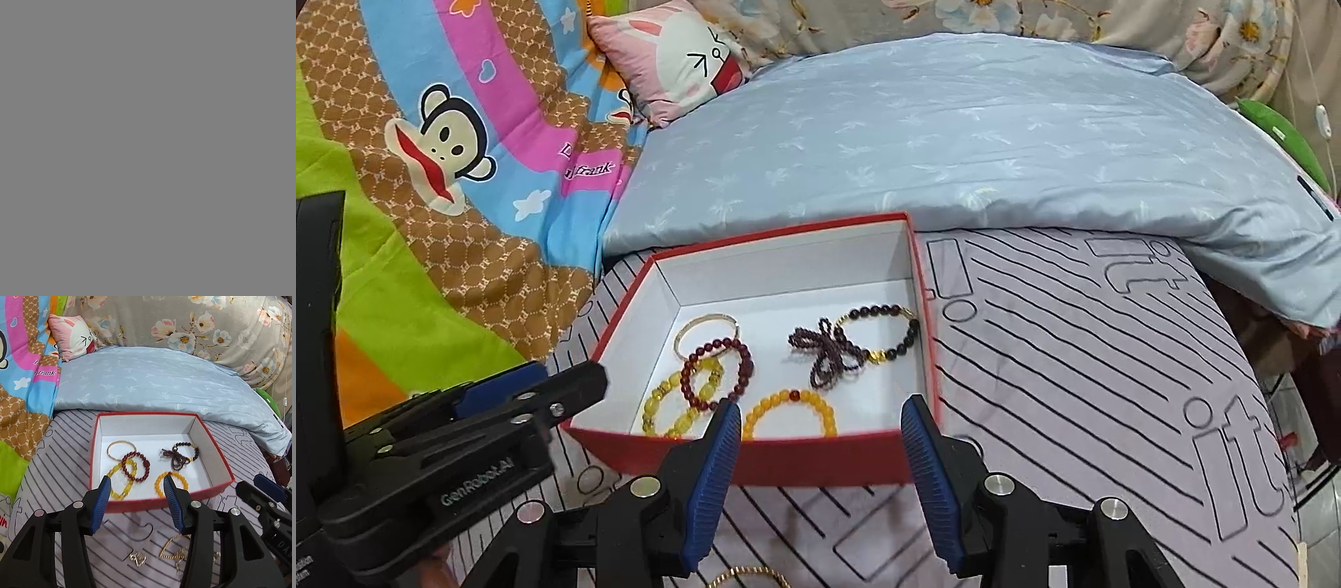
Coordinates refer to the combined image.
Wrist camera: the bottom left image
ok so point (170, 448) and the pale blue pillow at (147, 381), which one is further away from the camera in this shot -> The pale blue pillow at (147, 381).
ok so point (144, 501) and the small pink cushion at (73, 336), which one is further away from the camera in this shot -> The small pink cushion at (73, 336).
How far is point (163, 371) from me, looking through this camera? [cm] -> Approx. 58.3 centimetres.
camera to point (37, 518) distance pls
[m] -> Approx. 0.054 metres.
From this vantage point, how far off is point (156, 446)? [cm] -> Approx. 30.8 centimetres.
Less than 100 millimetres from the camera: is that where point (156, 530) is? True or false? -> False.
